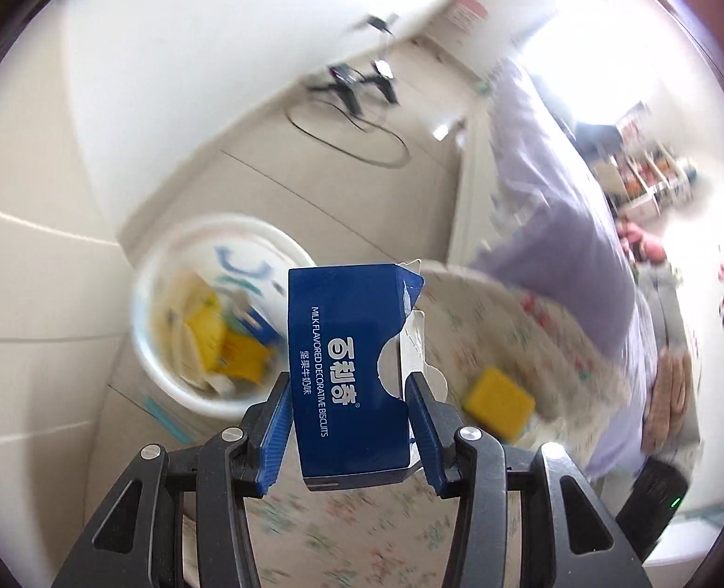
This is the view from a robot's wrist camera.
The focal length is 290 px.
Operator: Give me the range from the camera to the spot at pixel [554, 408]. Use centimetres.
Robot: 33.8 cm
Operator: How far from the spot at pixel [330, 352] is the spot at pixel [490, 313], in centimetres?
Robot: 28.3 cm
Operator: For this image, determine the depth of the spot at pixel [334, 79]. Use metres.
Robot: 0.829 m
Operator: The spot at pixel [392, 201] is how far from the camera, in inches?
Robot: 34.5 in
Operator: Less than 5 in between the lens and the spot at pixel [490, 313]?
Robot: No
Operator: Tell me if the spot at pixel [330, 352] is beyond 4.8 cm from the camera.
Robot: Yes
